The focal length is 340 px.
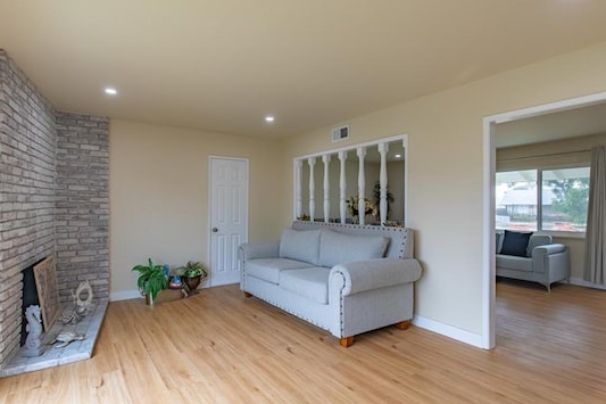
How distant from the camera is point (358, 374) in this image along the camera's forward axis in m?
2.53

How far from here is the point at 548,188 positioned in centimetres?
609

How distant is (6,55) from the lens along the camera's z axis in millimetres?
2435

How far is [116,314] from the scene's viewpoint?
3.82 m

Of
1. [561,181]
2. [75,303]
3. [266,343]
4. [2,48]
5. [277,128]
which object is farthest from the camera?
[561,181]

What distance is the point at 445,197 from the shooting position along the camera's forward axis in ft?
11.2

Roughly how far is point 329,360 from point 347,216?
10.4 feet

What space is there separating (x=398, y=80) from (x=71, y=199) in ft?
13.0

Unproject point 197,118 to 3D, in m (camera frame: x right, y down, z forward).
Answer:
(-1.36, -1.06, 4.36)

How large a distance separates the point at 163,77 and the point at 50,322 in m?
2.58

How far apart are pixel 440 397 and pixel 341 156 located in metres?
3.11

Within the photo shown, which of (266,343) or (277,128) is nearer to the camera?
(266,343)

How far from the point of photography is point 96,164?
4.24 m

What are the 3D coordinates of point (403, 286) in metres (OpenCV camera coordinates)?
(0.99, 0.84, 3.44)

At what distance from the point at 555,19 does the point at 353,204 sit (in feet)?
9.65

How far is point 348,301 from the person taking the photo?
3020mm

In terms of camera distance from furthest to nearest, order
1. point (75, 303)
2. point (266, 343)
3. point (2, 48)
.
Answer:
point (75, 303) > point (266, 343) > point (2, 48)

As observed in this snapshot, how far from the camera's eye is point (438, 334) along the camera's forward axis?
133 inches

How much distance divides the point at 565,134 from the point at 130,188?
254 inches

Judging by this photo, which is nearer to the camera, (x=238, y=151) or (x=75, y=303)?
(x=75, y=303)

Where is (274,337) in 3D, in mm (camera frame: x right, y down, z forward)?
(-277, 1301, 3230)

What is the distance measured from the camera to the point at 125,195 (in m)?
4.45
